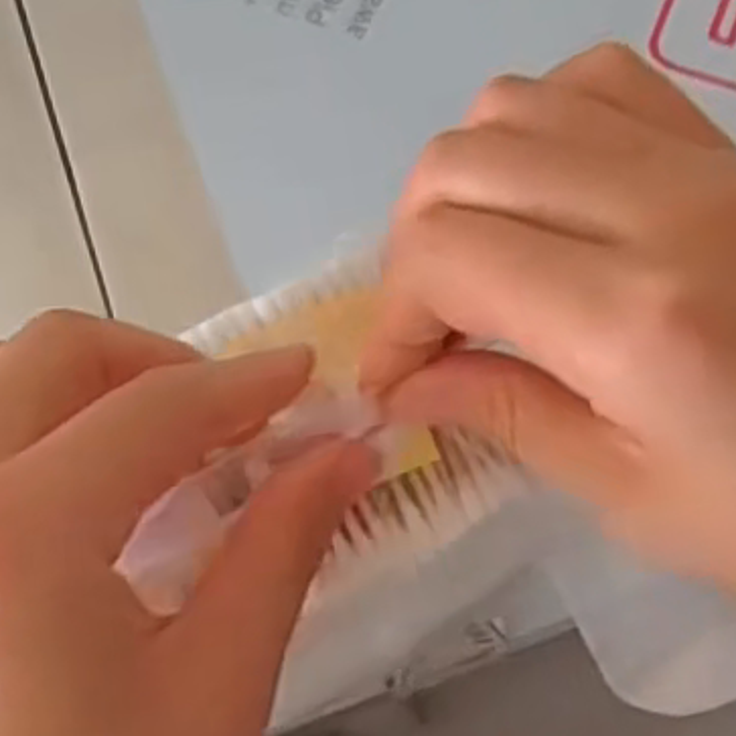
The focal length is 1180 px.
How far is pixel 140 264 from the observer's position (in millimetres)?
504

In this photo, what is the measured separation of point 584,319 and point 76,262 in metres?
0.361

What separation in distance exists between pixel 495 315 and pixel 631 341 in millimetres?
26

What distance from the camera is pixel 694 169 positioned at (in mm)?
206

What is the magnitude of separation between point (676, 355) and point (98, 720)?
4.04 inches

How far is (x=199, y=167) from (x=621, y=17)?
8.00 inches

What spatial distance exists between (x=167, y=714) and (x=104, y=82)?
408 millimetres

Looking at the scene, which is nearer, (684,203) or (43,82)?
(684,203)

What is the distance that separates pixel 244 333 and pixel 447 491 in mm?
58

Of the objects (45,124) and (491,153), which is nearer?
(491,153)

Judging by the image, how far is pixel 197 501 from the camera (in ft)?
0.836

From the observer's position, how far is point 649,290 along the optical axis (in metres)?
0.182

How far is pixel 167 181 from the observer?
51.8 cm

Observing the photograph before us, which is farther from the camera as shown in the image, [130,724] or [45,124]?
[45,124]

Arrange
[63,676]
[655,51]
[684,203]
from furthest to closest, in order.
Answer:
[655,51] → [684,203] → [63,676]

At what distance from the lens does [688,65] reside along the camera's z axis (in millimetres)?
510

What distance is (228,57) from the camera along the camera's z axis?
1.761 feet

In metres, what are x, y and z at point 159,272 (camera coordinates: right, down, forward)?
(-0.089, -0.041, 0.501)

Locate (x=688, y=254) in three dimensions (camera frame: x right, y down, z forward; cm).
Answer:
(5.2, -1.8, 18.9)

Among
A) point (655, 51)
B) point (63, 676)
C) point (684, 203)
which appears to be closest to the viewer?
point (63, 676)

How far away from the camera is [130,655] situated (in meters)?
0.185

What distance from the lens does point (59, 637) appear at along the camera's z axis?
0.577 feet

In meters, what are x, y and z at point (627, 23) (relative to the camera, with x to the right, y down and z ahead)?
(0.118, -0.156, 0.522)
